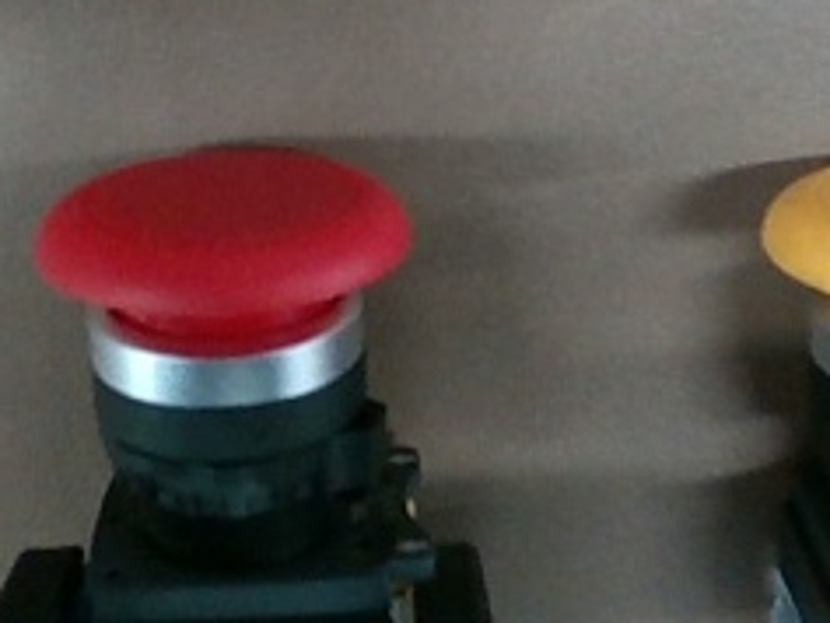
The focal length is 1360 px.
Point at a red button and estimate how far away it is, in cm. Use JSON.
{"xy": [211, 250], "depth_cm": 13.8}
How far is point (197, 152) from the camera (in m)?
0.16
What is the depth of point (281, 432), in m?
0.14
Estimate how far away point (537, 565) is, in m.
0.17
